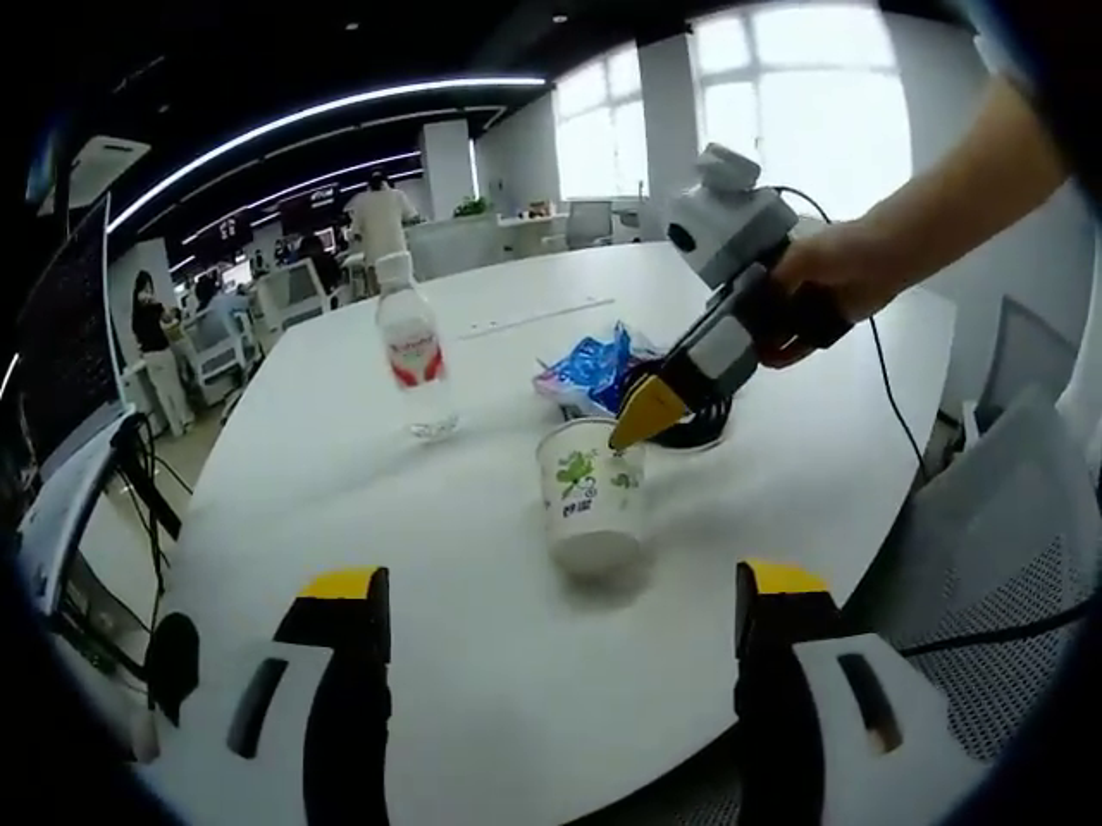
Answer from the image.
How long is it, the white paper cup in centimeters? A rough figure will do.

10

Of the round white table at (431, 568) and the blue tissue pack, which one is farther from the camera?

blue tissue pack

How wide is the white paper cup, for grasping purposes in centimeters? A rough figure will do.

6

Length of the straight line joining the white paper cup at (594, 491) and the blue tissue pack at (591, 365) in centimeters? A rough figure will do.

19

